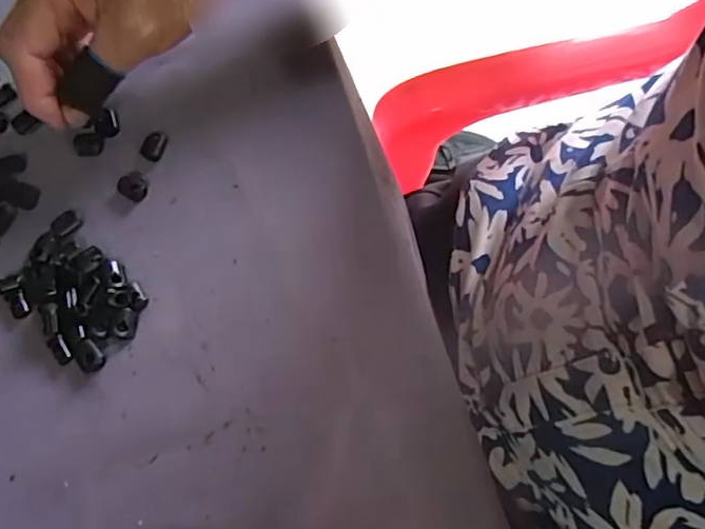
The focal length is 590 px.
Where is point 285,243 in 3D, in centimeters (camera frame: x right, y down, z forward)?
(-3.6, -1.1, 30.7)

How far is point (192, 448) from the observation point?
10.55 inches

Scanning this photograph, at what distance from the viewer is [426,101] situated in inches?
15.23

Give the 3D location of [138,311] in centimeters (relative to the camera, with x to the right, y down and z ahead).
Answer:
(-10.8, 2.4, 28.6)

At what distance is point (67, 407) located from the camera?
268mm

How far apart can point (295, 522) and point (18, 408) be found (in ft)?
0.46

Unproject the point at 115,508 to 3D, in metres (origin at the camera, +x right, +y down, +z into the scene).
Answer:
(-0.106, 0.109, 0.254)

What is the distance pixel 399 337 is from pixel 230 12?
0.21 m

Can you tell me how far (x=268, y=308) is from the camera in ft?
0.96

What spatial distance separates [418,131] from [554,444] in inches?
8.28

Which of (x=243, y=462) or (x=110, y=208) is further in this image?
(x=110, y=208)

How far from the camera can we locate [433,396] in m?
0.29

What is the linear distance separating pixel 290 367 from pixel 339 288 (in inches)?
1.86

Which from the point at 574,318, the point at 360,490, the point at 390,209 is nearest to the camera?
the point at 360,490

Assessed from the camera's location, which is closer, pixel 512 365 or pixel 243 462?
pixel 243 462

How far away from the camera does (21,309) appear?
0.28 metres

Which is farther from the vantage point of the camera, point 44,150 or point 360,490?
point 44,150

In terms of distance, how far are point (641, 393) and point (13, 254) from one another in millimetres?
308

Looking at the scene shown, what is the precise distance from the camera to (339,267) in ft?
1.00

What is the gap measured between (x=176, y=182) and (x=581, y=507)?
0.27 metres

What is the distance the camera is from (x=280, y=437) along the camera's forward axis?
0.27 meters

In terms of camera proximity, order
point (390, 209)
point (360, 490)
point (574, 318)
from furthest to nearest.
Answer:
point (390, 209), point (574, 318), point (360, 490)

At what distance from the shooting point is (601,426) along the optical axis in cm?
28.8
